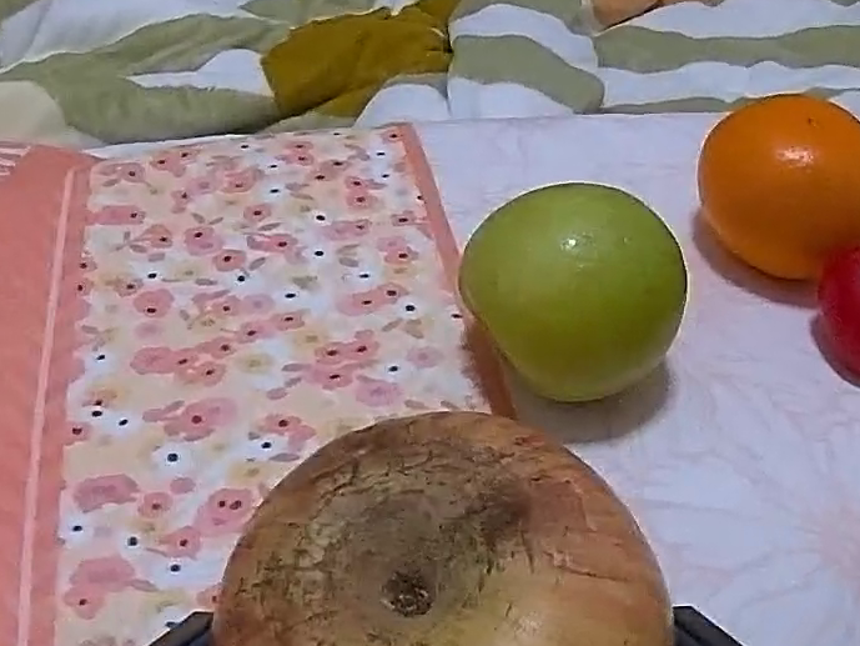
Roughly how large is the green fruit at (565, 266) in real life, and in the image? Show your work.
Physical size ≈ 5.0 cm
Edge pixels: (514, 199), (648, 373)
Size in the image = √((648 - 514)² + (373 - 199)²) = 220 px
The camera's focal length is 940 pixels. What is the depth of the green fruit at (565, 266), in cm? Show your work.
Distance = focal length × physical size / size in the image = 940 × 5.0 / 220 = 21.4 cm
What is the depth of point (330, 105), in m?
0.669
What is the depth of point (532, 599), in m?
0.121
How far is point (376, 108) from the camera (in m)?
0.601
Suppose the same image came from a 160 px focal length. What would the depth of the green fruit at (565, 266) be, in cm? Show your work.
Distance = focal length × physical size / size in the image = 160 × 5.0 / 220 = 3.6 cm
